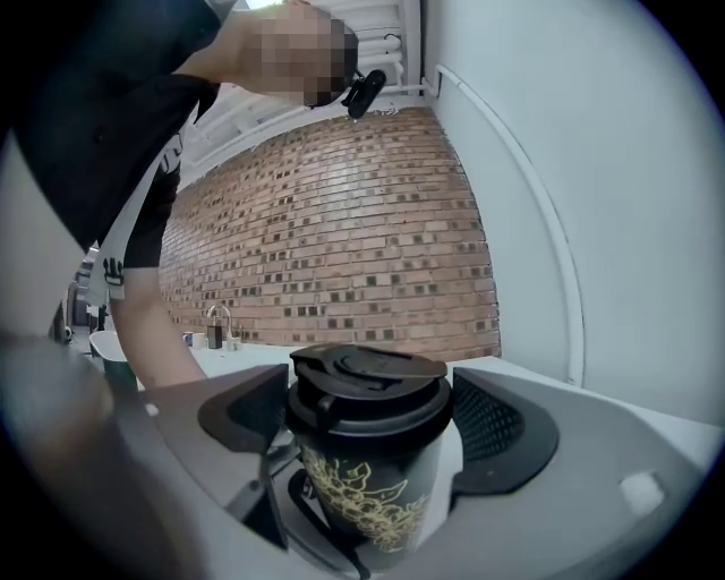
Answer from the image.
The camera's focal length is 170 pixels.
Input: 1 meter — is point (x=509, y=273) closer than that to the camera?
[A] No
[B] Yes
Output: B
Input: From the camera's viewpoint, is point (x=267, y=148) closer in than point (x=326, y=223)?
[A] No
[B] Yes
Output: A
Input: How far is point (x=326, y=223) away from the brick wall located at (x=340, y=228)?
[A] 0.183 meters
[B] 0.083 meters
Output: B
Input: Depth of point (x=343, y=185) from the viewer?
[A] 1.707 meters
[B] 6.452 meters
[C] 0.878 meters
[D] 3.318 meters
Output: C
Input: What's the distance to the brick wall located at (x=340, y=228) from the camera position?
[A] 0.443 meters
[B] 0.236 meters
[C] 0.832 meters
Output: C
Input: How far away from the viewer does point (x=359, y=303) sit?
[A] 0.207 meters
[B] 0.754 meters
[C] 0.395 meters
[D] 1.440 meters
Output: B
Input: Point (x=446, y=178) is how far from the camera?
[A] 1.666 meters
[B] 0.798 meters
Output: B
